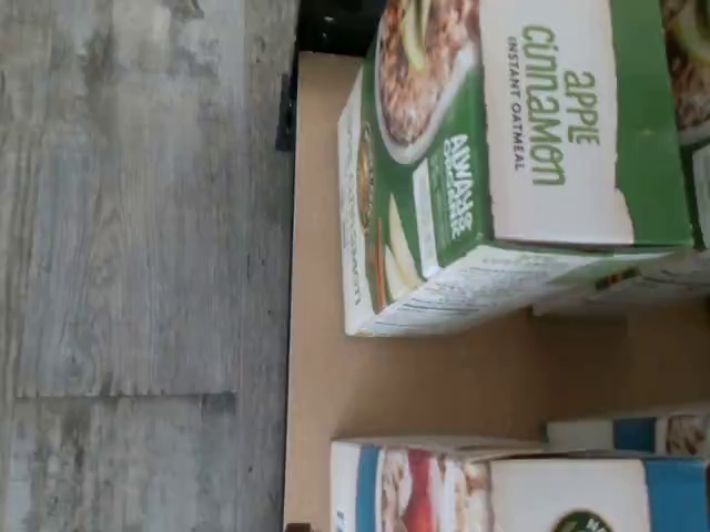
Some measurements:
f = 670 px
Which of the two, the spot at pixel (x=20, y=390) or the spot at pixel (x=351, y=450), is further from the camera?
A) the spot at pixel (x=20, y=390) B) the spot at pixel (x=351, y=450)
A) the spot at pixel (x=20, y=390)
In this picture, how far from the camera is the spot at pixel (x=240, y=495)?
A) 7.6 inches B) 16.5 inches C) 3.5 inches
B) 16.5 inches
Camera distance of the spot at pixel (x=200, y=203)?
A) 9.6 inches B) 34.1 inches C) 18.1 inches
C) 18.1 inches
